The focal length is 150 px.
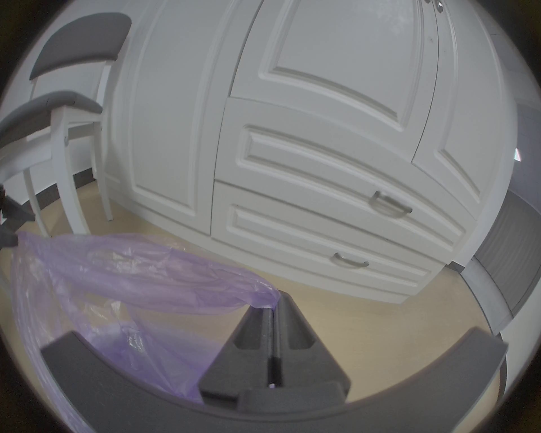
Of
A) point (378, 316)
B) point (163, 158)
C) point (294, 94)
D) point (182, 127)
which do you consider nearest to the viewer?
point (294, 94)

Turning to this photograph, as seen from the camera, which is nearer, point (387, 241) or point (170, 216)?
point (387, 241)

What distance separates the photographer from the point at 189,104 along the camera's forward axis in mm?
251

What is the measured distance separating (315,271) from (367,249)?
0.159 meters

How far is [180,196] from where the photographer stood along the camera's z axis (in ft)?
1.225

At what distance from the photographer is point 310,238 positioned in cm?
35.5

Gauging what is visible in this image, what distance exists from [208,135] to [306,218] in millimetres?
287

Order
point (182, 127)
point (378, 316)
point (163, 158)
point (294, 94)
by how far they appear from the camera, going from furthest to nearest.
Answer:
point (378, 316), point (163, 158), point (182, 127), point (294, 94)

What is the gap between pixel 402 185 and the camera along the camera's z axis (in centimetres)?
24.1

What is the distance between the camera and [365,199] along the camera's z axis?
27.6 cm

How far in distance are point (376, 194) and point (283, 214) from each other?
20.9 centimetres

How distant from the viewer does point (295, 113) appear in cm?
23.1

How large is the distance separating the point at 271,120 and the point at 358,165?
186mm

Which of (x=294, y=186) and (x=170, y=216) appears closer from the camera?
(x=294, y=186)

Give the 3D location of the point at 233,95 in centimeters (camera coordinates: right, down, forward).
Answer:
(-7.2, -23.8, 23.3)

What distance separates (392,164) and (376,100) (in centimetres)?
12.8

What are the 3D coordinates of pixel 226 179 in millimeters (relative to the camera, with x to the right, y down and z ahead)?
(-100, -83, 320)

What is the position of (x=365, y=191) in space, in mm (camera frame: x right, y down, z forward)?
(197, -52, 267)

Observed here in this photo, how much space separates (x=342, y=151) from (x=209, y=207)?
13.23 inches

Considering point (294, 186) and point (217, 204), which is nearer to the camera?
point (294, 186)

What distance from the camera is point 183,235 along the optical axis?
0.461 m

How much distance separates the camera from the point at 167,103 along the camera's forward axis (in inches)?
9.97

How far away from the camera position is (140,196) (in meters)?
0.412
